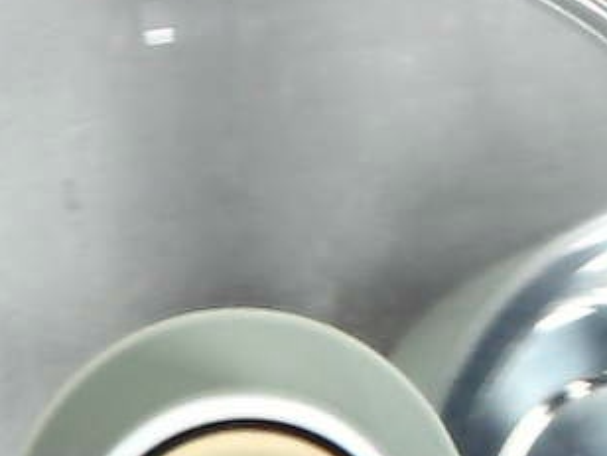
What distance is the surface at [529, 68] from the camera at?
46.6 cm.
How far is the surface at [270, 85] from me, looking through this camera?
45.4 cm.
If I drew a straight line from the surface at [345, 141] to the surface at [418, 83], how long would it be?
4.8 cm.
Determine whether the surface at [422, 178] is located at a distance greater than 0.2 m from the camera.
Yep.
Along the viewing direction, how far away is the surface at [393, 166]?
44.8 cm.
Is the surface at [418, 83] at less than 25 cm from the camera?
Nope.
